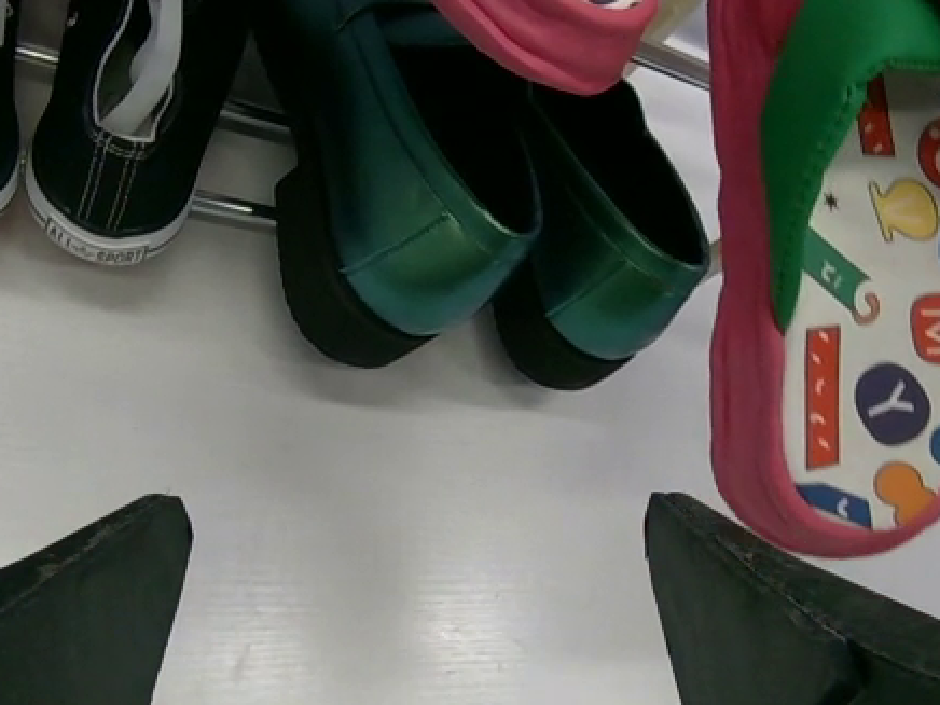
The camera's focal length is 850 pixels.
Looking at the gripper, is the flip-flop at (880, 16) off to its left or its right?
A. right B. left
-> A. right
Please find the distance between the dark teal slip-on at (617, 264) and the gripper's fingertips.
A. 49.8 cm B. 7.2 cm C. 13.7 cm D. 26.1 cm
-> D. 26.1 cm
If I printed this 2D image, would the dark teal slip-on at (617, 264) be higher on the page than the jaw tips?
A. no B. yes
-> B. yes
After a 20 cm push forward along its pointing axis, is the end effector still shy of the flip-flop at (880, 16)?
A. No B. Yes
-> A. No
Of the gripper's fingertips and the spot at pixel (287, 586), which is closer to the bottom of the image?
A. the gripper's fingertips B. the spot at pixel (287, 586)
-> B. the spot at pixel (287, 586)
